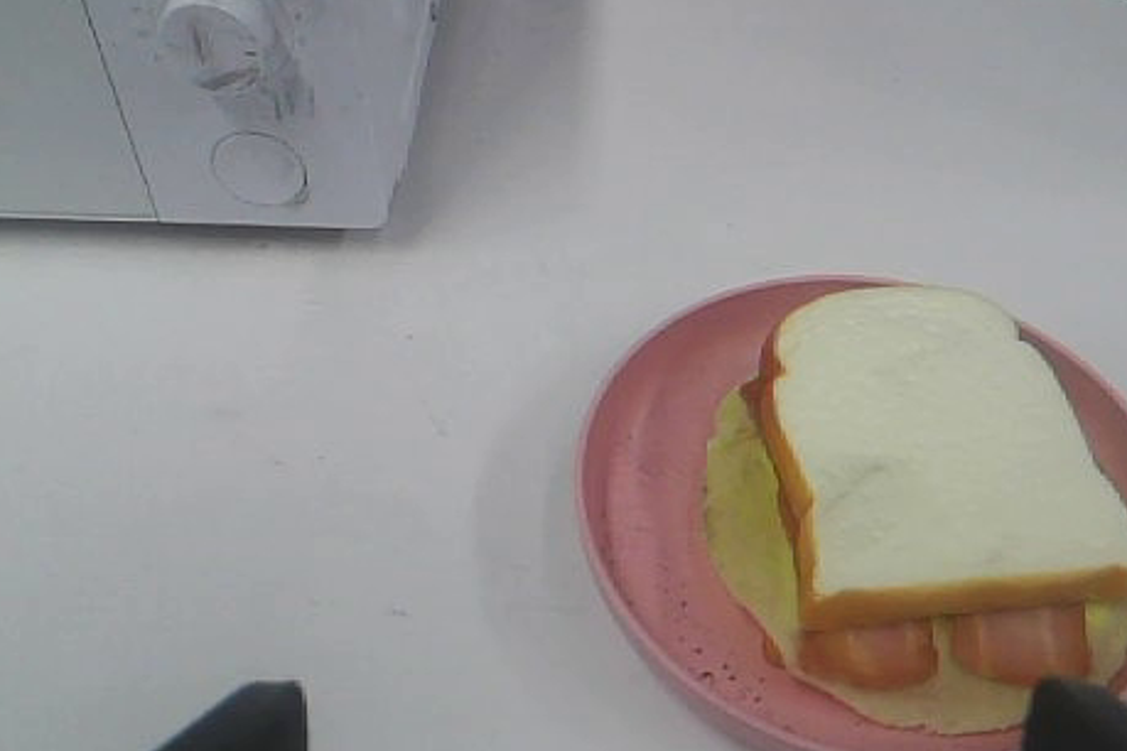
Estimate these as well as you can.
Which direction, right or left, in the image should the sandwich be carried to place it onto the knob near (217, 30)? Format: JSON
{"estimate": "left"}

Treating the picture as a map oriented with south at the top, which is further south: the sandwich or the small round button near (256, 168)? Format: JSON
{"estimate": "the small round button"}

If the gripper were directly over the knob but should be over the sandwich, which way should it shift to correct the error, right or left? Format: JSON
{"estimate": "right"}

